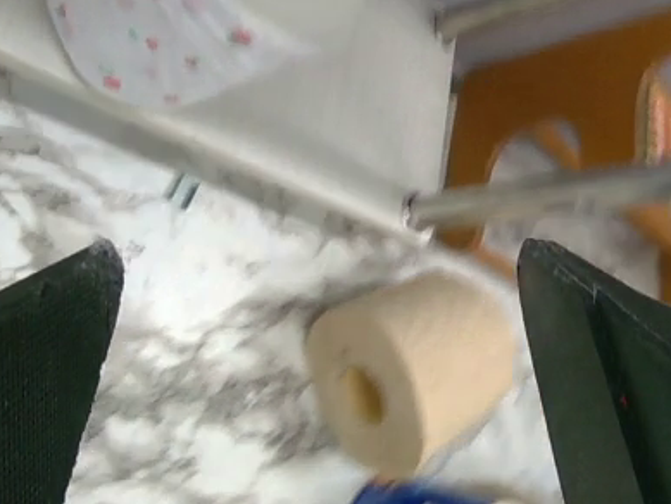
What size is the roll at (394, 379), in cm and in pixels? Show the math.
Actual span ≈ 14.5 cm
Edge pixels: (324, 415), (508, 323)
Apparent span = √((508 - 324)² + (415 - 323)²) = 206 px
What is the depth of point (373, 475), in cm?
51.0
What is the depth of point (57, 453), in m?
0.12
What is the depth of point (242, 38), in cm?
27.1
